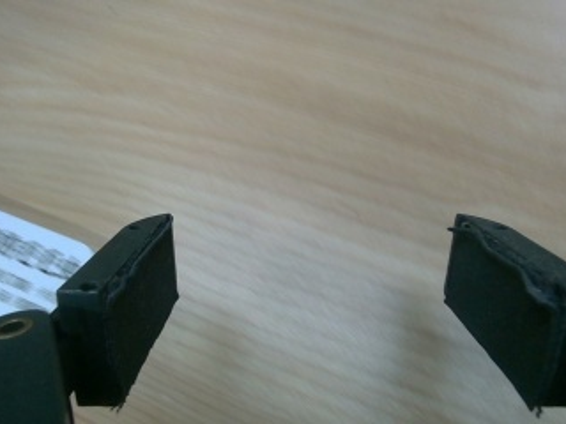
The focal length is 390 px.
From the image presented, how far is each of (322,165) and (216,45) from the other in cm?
8.4

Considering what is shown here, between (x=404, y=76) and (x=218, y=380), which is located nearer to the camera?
(x=218, y=380)

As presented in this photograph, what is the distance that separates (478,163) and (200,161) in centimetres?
10.5

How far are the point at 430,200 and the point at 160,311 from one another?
0.098m

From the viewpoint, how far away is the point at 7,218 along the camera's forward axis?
13.1 centimetres

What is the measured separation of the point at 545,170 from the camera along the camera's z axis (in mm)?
138

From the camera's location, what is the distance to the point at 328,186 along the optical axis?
14.2 cm

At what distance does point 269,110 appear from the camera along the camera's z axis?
0.160 meters

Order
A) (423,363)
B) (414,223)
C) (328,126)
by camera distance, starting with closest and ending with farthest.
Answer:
(423,363) → (414,223) → (328,126)

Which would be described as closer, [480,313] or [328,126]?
[480,313]

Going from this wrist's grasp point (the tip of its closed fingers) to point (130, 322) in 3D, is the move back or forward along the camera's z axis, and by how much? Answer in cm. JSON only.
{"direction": "back", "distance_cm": 4.2}

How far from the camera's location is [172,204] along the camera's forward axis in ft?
0.470

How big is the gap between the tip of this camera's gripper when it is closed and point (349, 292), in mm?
26

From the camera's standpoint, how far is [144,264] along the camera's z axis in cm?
7.6

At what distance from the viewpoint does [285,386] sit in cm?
11.3

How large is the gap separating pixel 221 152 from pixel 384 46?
88 millimetres

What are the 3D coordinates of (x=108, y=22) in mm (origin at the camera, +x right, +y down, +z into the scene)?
(-89, -98, 195)

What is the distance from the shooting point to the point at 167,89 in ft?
0.559

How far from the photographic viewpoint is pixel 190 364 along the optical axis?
11.7cm

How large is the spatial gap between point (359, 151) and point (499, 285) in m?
0.082

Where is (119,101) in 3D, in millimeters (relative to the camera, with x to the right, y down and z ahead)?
(-73, -49, 169)

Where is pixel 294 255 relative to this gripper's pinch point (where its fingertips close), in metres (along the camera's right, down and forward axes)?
(-0.004, 0.008, 0.018)

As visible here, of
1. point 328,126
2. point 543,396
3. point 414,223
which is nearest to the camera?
point 543,396

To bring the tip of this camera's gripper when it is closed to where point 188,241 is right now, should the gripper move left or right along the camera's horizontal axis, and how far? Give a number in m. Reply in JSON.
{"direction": "left", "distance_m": 0.041}

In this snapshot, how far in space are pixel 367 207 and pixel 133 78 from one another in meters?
0.121

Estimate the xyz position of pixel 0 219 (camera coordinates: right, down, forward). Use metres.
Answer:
(-0.097, 0.003, 0.131)

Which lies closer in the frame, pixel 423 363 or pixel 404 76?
pixel 423 363
